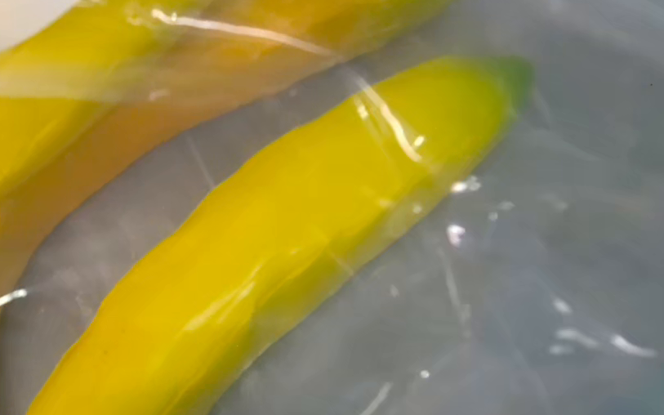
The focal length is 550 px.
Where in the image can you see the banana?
(220, 329)

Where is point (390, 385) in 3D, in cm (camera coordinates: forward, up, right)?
(13.8, -4.1, 1.3)

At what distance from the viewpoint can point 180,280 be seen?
115 mm

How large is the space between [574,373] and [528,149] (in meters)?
0.054

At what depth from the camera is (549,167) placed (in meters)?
0.164

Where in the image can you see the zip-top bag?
(643, 203)

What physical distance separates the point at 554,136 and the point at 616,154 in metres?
0.015

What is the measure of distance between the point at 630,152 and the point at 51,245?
0.498 ft

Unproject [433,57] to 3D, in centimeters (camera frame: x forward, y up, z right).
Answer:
(17.1, 3.7, 2.4)

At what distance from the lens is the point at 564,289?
15.2 centimetres

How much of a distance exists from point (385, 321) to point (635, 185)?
7.0 cm

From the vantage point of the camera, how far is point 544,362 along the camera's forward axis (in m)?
0.144

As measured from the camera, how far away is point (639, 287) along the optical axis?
0.154 metres

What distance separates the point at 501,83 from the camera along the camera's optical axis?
16.1 centimetres

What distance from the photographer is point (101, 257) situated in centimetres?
13.7

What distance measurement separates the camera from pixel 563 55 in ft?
0.584
